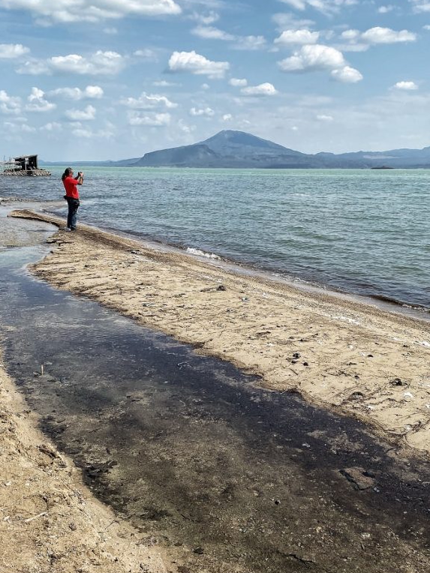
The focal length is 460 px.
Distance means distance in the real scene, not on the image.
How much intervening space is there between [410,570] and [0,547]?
328 centimetres

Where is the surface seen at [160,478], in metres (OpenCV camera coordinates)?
(-0.57, 2.01, 4.87)

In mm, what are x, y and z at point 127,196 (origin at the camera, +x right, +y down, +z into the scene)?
(-9891, -10306, 53375)

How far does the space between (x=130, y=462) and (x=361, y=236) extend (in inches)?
879

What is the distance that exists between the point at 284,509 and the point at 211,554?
900 millimetres

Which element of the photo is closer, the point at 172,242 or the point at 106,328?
the point at 106,328

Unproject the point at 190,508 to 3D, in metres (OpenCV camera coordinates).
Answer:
(-0.23, 2.12, 4.41)

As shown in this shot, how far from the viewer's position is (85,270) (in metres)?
14.3

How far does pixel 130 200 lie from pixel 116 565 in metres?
45.5

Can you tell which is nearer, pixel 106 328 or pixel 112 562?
pixel 112 562

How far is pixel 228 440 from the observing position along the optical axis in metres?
5.65

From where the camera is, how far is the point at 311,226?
28315 mm

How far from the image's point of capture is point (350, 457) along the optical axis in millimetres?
5389

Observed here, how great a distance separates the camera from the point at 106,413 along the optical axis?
20.3 feet

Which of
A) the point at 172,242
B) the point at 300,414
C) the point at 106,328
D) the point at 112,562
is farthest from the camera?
the point at 172,242

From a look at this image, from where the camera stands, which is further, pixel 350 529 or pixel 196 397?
pixel 196 397

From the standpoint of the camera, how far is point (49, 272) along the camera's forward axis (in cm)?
1407

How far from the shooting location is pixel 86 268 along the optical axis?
1452 centimetres

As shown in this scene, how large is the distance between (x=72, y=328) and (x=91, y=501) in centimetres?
541

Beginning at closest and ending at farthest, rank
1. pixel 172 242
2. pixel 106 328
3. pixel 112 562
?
pixel 112 562, pixel 106 328, pixel 172 242

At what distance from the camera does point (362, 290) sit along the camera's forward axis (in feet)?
50.3

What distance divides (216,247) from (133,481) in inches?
705

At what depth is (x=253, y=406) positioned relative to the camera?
21.3ft
